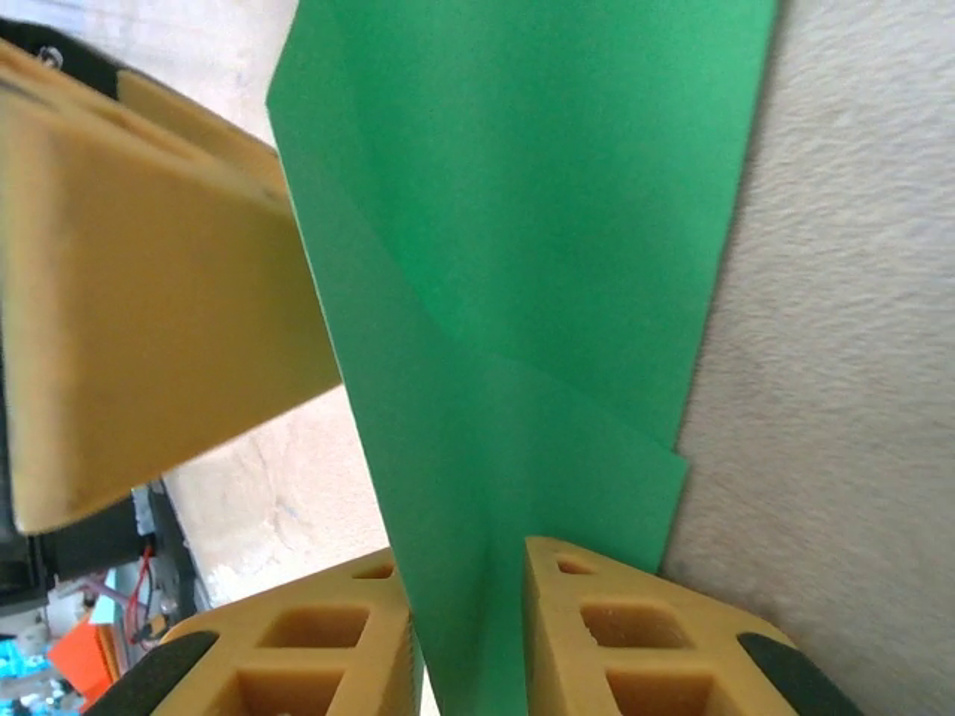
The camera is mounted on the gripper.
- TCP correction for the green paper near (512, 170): Right 0 cm; up 6 cm.
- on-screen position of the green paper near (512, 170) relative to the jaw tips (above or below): Above.
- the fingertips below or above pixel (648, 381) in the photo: Below.
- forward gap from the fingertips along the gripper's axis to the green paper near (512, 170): 2 cm.
